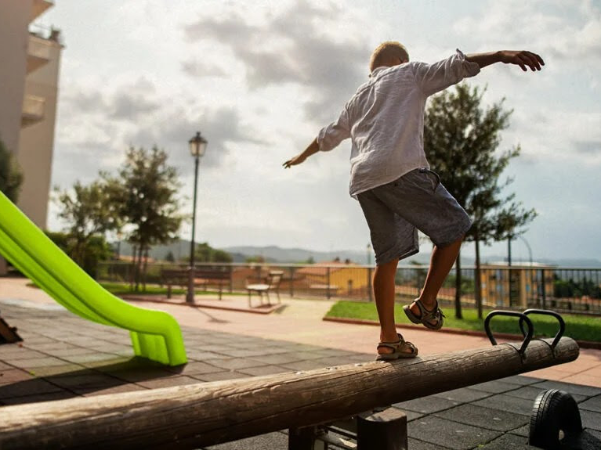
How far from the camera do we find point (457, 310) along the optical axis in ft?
35.7

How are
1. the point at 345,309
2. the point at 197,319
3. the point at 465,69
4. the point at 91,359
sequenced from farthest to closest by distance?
1. the point at 345,309
2. the point at 197,319
3. the point at 91,359
4. the point at 465,69

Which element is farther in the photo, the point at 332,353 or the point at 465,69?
the point at 332,353

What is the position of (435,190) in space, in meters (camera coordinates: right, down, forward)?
(0.68, -0.17, 2.48)

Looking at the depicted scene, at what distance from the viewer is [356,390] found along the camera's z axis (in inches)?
77.3

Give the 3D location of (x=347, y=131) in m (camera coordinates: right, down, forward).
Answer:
(0.28, -0.57, 2.95)

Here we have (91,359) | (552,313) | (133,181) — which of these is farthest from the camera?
(133,181)

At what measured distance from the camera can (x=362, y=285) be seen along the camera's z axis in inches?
620

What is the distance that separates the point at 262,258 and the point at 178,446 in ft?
133

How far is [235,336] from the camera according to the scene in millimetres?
7625

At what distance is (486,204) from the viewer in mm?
11018

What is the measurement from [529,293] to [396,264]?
1100cm

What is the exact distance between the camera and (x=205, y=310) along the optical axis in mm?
12504

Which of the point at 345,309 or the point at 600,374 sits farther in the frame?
the point at 345,309

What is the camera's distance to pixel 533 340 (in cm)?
317

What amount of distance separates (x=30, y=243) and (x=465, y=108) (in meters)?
9.83

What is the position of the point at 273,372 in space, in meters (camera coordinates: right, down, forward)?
(-0.27, 1.45, 4.75)

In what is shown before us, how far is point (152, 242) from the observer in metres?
21.6

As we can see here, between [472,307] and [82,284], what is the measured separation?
11711 millimetres

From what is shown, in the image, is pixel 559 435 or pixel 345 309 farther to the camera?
pixel 345 309

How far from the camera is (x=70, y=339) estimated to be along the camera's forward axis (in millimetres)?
6552

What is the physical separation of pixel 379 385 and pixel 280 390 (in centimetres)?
56

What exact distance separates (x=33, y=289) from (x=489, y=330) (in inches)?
726
